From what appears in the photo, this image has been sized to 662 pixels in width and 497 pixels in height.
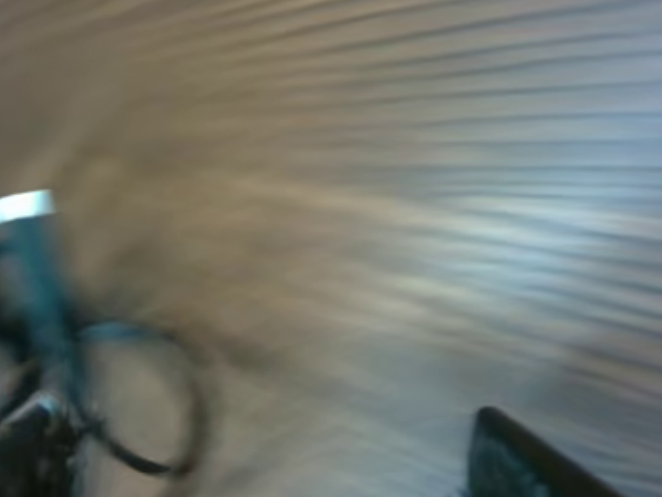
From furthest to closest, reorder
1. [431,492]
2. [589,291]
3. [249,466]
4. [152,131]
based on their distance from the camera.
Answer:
1. [152,131]
2. [249,466]
3. [431,492]
4. [589,291]

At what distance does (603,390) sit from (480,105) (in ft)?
0.33

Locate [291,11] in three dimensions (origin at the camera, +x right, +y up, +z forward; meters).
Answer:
(-0.017, 0.099, 0.232)

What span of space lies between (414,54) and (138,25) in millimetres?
147

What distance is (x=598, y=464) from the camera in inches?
7.17

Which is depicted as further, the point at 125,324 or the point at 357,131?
the point at 125,324

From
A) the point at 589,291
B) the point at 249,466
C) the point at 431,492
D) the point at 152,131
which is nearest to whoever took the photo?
the point at 589,291

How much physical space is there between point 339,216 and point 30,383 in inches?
7.95

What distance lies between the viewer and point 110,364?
27.6 centimetres

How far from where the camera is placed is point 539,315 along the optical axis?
0.622 feet

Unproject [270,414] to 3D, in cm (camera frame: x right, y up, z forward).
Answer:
(-2.5, -6.8, 23.4)

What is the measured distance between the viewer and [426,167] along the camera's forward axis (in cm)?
20.6

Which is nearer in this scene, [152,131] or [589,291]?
[589,291]

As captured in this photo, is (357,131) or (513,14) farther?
(357,131)

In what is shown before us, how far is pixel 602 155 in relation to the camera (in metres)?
0.18

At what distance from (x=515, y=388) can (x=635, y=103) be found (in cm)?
9.7

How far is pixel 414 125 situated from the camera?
0.683 ft

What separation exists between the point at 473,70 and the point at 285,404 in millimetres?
146

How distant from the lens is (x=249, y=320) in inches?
9.43

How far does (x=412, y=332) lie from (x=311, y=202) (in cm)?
6.4

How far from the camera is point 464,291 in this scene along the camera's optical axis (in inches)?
7.88

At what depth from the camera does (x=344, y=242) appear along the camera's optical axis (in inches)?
8.66

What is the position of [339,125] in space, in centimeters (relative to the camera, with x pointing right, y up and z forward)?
(0.3, 4.8, 22.2)
